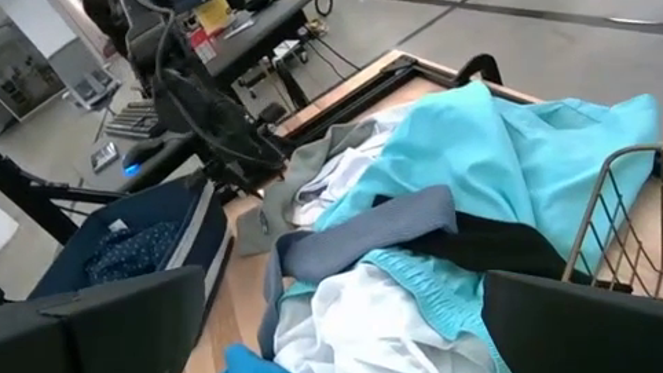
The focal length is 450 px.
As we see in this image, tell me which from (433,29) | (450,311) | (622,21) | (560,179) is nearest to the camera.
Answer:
(450,311)

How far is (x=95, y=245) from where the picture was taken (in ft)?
2.529

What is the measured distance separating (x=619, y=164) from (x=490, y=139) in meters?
0.121

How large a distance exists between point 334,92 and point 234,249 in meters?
0.468

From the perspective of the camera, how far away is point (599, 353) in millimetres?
79

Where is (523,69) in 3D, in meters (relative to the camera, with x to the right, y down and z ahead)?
(1.002, -0.610, 2.441)

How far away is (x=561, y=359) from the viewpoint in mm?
88

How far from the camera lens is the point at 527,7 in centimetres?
295.4

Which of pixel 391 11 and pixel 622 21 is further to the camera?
pixel 391 11

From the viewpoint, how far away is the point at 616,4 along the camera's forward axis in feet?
8.183

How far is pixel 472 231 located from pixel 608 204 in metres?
0.128

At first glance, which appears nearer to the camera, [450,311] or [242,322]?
[450,311]

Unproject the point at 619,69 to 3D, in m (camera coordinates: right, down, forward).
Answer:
(1.278, -0.516, 2.092)

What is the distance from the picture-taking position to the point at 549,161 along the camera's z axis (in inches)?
19.01

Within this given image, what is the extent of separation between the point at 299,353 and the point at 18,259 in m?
3.989

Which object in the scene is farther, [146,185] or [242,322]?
[146,185]

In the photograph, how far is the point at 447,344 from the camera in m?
0.377

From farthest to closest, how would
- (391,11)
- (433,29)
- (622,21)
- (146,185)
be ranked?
(391,11)
(433,29)
(622,21)
(146,185)

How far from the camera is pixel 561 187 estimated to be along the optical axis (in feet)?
1.512

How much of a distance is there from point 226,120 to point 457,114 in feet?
0.975

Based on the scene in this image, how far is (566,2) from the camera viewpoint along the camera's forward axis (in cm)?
278.0

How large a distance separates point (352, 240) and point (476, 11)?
3.206m

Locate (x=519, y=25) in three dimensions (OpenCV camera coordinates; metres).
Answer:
(1.132, -0.971, 2.830)
